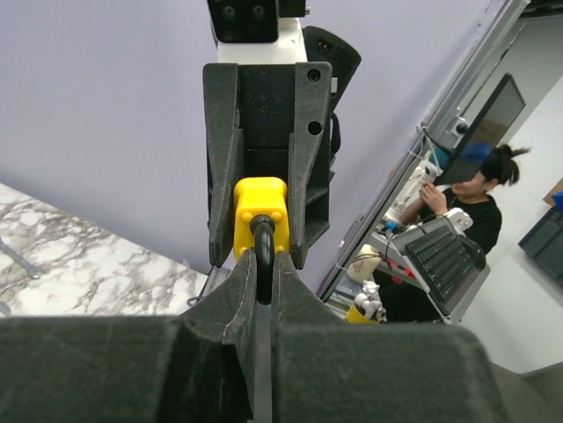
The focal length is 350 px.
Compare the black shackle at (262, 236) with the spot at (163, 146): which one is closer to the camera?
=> That would be the black shackle at (262, 236).
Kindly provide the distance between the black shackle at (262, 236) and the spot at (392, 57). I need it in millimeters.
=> Best guess: 687 millimeters.
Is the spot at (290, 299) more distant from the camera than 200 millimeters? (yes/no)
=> No.
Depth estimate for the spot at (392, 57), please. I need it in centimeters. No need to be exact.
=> It's 69 centimeters away.
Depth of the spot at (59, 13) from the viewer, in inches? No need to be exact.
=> Somewhere near 28 inches.
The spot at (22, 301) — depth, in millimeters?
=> I'd estimate 624 millimeters.
